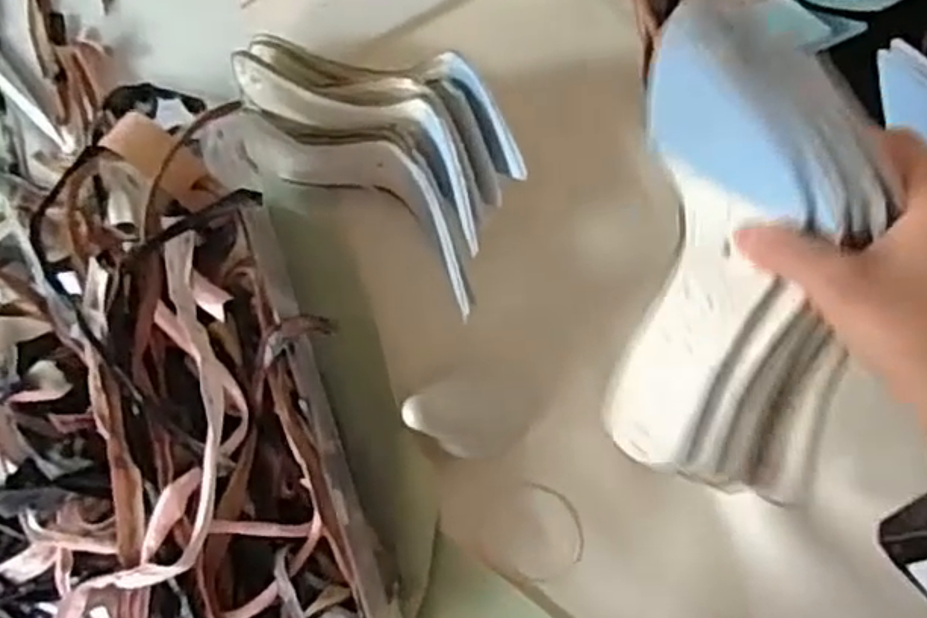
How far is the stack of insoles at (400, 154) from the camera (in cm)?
58.5
